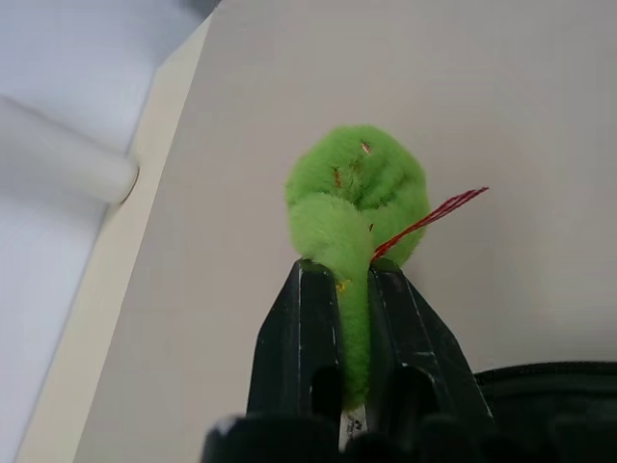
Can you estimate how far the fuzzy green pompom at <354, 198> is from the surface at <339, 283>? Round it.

About 0.03m.

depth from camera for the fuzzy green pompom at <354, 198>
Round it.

About 0.10m.

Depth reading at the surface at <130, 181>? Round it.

About 0.59m.

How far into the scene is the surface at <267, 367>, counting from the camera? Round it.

About 0.06m.

